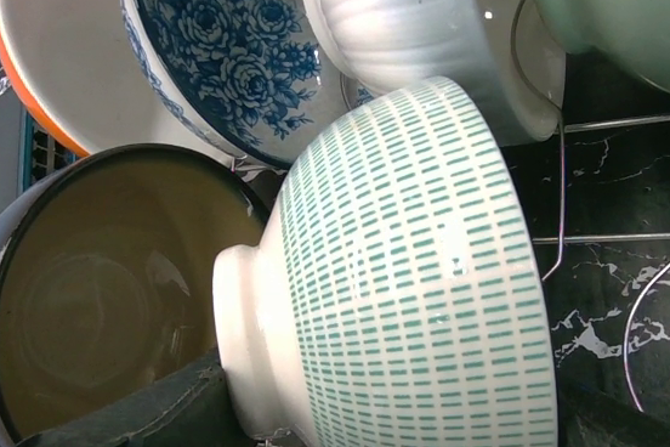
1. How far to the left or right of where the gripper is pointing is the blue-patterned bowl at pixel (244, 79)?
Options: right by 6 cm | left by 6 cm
left by 6 cm
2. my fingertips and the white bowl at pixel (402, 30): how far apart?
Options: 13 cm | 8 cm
8 cm
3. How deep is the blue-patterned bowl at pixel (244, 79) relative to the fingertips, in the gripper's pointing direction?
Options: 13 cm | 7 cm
13 cm
